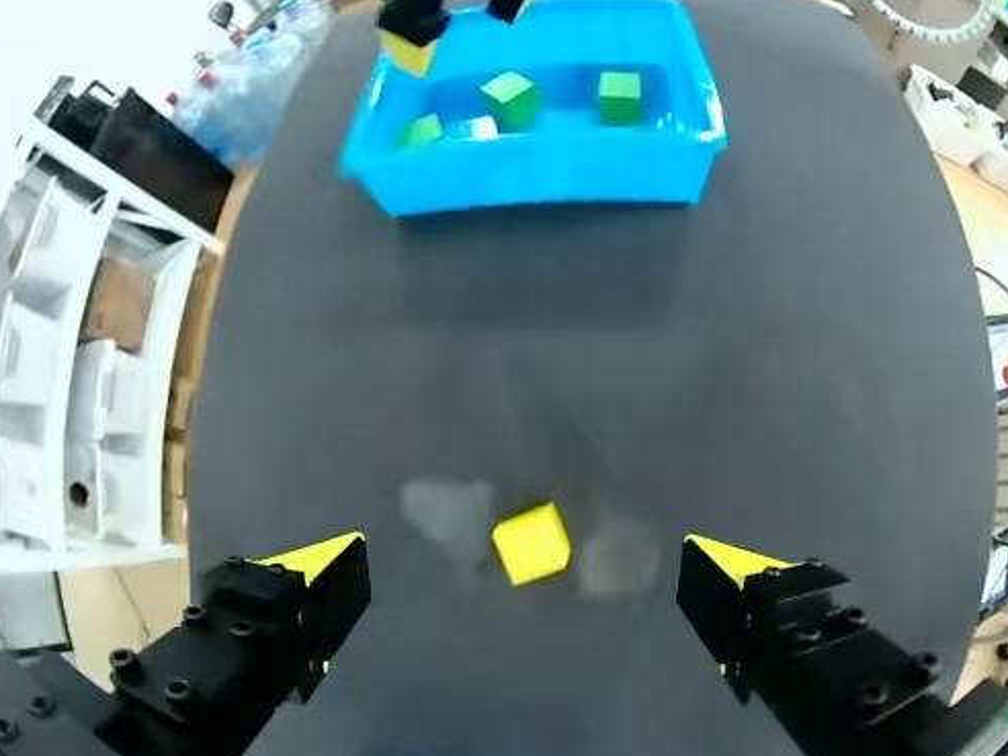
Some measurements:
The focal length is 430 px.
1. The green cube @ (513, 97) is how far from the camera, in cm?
About 26.1 centimetres.
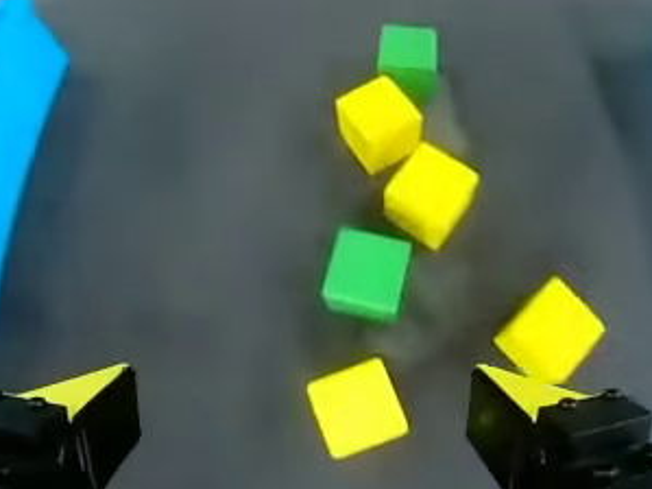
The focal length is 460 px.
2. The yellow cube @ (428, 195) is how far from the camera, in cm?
About 18.4 centimetres.
